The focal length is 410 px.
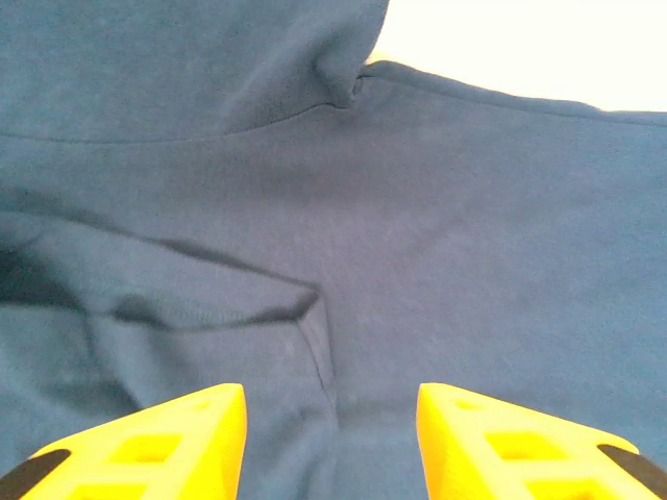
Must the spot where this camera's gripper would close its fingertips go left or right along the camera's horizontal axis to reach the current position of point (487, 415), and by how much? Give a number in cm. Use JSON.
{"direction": "right", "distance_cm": 2.8}

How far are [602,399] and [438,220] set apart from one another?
0.107m

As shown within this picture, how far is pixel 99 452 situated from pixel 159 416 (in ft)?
0.039

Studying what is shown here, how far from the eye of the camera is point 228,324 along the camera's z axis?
0.163 m

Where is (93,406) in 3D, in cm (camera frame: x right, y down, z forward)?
(-9.4, 6.3, 16.3)

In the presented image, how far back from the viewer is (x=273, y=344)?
0.540 ft

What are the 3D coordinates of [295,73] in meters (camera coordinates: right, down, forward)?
(-0.012, -0.068, 0.156)

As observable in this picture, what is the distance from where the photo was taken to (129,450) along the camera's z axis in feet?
0.228

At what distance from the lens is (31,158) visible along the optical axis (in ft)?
0.505

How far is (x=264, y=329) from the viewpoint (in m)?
0.164

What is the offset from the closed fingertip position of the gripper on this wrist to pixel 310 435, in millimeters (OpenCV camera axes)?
(-8, 42, 77)

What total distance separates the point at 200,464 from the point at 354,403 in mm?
112

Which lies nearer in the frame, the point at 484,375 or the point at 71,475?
the point at 71,475

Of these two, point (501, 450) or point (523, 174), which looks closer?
point (501, 450)

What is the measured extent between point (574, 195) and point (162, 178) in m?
0.165

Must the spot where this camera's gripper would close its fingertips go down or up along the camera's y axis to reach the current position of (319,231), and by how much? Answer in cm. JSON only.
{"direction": "up", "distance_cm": 4.3}

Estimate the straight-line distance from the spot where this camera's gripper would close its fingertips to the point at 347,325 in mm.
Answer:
74

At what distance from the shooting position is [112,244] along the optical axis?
0.158 m

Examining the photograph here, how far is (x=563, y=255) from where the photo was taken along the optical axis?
0.168 m

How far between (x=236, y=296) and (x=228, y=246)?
0.066ft

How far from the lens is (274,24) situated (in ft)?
0.504

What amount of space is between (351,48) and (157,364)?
5.72 inches

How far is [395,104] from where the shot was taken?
0.520 feet

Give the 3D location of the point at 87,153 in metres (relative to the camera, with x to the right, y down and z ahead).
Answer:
(-0.092, -0.037, 0.155)
